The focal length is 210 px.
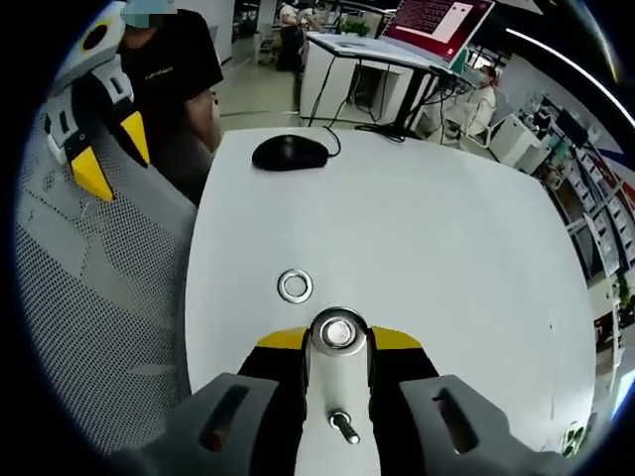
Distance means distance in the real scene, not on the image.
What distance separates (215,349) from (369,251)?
200 mm

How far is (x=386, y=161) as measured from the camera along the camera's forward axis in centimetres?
34.1

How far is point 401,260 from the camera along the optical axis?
0.796 ft

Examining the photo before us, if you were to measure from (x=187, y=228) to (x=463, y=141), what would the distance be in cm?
263.5

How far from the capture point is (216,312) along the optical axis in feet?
0.585

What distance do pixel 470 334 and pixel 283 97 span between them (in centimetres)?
260.8

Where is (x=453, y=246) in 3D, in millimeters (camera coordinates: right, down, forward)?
(182, 15, 268)

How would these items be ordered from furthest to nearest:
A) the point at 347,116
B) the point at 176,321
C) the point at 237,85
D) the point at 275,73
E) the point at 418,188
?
the point at 275,73, the point at 237,85, the point at 347,116, the point at 418,188, the point at 176,321

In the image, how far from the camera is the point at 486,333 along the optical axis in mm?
203

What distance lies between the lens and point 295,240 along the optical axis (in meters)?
0.235

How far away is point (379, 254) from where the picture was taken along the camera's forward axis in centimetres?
24.2

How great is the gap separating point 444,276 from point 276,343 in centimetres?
23.3

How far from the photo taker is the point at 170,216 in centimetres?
19.9

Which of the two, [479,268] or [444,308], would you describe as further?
[479,268]

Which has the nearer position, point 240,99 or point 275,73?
point 240,99

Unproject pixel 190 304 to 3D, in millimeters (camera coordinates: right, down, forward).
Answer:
(-146, 72, 176)

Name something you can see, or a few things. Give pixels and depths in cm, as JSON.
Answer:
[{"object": "washer", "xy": [295, 286], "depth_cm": 20.7}]

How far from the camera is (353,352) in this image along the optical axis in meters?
0.123
